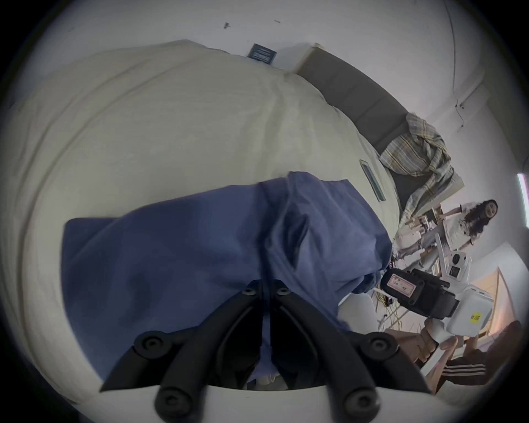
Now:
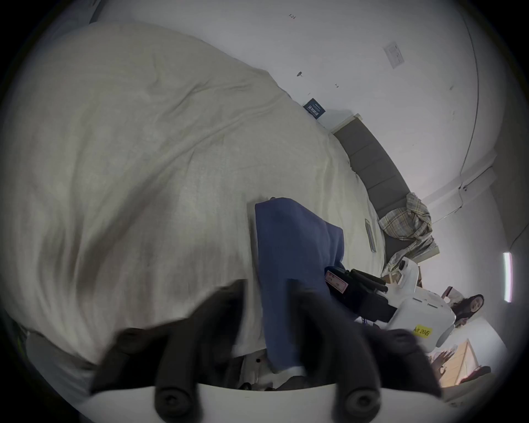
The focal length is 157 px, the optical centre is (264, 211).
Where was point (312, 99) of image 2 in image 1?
[255, 44]
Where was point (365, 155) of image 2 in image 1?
[340, 84]
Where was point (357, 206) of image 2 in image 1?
[342, 147]
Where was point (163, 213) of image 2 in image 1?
out of view
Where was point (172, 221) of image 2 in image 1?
out of view
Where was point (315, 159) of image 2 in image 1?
[246, 103]
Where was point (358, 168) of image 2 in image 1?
[335, 100]
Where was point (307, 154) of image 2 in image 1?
[227, 101]
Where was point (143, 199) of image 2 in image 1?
out of view
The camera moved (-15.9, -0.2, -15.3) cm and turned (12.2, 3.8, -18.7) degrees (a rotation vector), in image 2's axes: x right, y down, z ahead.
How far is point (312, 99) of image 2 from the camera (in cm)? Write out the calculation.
In image 1: (255, 44)
Lens distortion: too large to triangulate
Estimated depth ≈ 97.3 cm
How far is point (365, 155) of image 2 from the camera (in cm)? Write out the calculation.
In image 1: (340, 84)
Lens distortion: too large to triangulate
Estimated depth ≈ 90.5 cm
